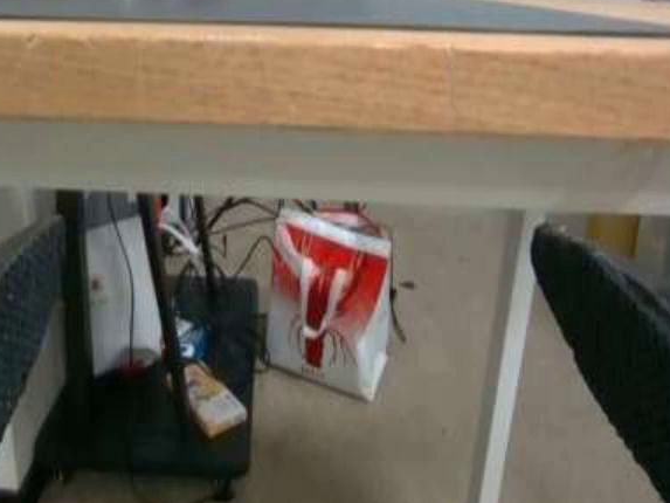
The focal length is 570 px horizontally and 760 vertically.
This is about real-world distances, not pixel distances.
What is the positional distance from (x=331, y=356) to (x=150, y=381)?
436 mm

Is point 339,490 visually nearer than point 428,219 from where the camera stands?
Yes

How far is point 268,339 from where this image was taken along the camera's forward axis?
1483 mm

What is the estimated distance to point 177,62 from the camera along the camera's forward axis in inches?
6.66

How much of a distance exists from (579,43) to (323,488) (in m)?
1.08

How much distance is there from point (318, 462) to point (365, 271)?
0.34m

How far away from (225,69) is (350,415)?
1258mm

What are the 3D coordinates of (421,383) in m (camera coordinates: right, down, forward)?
(0.214, 0.252, 1.527)

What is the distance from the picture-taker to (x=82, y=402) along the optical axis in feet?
3.57

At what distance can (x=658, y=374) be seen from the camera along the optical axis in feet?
0.32

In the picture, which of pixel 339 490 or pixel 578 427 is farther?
pixel 578 427

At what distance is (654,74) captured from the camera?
18.0 cm

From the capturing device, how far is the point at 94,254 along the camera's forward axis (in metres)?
1.10

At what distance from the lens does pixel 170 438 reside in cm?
111.6

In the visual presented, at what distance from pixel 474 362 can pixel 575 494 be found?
42.6cm

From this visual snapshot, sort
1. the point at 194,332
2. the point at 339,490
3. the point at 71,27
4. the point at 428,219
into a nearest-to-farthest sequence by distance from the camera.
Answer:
1. the point at 71,27
2. the point at 339,490
3. the point at 194,332
4. the point at 428,219

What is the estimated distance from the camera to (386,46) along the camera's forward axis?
0.17 m

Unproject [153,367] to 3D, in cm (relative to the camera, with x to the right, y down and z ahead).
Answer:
(-42.0, 20.4, 128.8)

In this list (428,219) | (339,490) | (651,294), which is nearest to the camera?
(651,294)

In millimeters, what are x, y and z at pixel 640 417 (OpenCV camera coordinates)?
(49, 20, 102)

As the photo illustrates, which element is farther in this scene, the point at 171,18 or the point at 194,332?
the point at 194,332

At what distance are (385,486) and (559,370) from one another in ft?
2.20

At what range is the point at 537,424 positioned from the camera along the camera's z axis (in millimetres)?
1435
